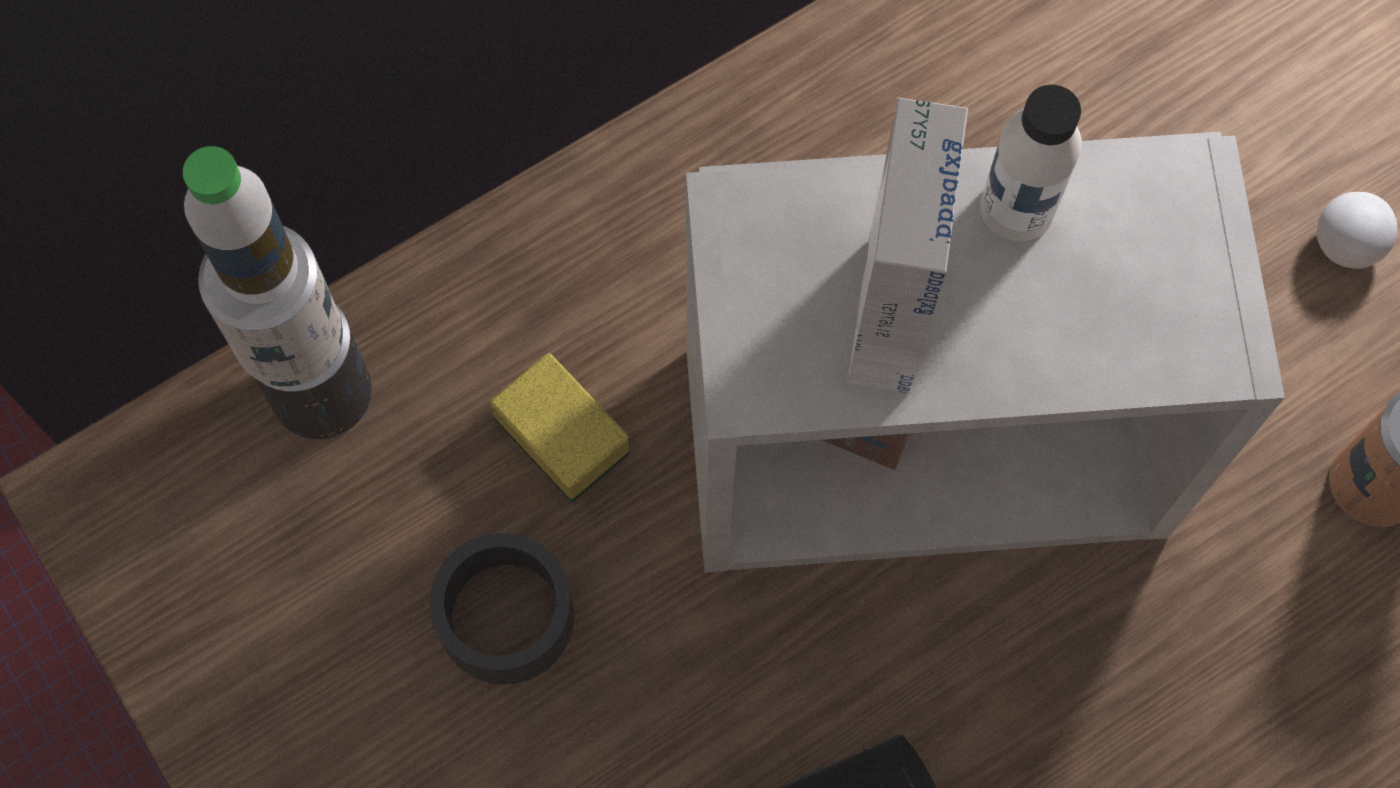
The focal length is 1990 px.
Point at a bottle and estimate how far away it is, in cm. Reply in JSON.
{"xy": [238, 227], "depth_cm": 114.5}
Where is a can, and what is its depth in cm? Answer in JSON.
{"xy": [280, 325], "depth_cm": 124.0}
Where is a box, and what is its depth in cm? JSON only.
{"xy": [908, 243], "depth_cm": 98.2}
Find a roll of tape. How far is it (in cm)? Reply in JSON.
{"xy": [479, 561], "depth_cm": 138.5}
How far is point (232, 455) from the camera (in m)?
1.44
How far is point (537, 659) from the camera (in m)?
1.34
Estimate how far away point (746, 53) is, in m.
1.55
